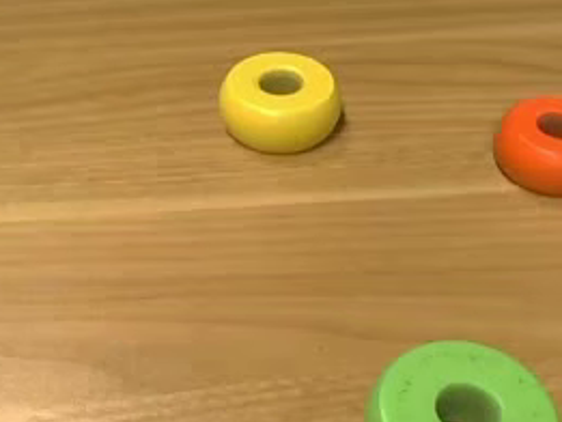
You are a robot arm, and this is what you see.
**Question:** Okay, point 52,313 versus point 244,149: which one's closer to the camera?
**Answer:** Point 52,313

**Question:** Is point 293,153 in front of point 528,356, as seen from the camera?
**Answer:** No

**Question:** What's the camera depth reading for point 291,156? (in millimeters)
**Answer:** About 334 mm

